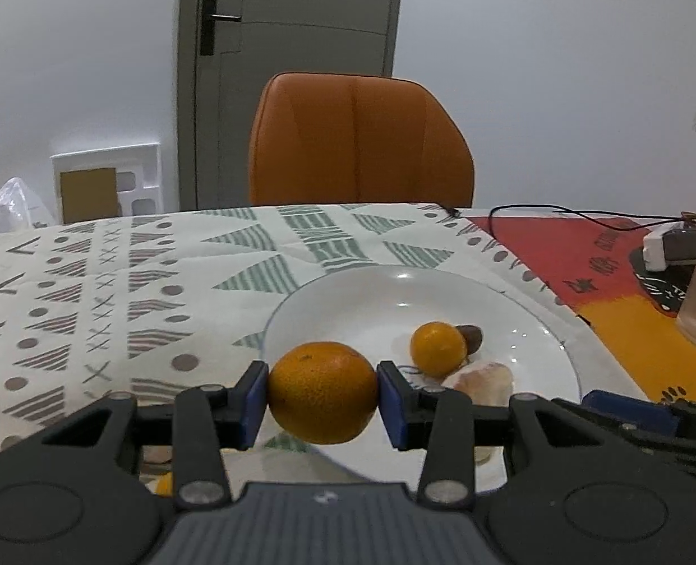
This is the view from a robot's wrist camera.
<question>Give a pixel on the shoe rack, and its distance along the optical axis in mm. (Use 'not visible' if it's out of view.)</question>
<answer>not visible</answer>
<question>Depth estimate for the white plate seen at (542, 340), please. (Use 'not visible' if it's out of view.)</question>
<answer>About 284 millimetres</answer>
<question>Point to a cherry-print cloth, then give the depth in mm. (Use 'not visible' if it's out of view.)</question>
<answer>not visible</answer>
